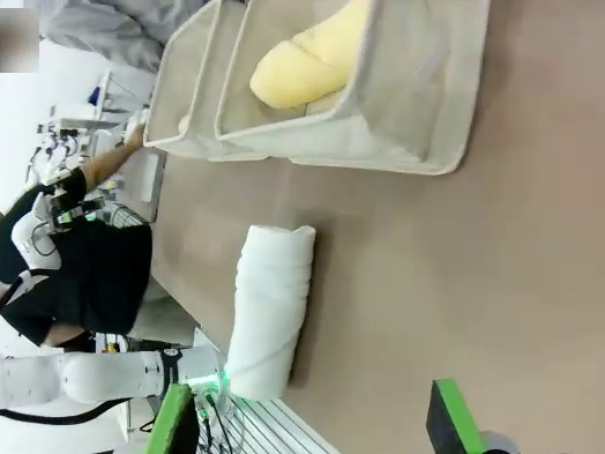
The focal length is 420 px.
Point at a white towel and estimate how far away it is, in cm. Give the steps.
Position in the image: (271, 307)
Opposite edges: (258, 400), (279, 228)
Apparent size = √((279 − 258)² + (400 − 228)²) = 173 px
True size ≈ 20.5 cm
Depth = focal length × true size ÷ apparent size = 420 × 20.5 ÷ 173 = 49.8 cm
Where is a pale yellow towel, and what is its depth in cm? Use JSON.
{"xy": [308, 57], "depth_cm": 40.4}
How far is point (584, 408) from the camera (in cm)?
24.6
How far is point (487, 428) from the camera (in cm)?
31.0
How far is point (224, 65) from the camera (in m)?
0.497
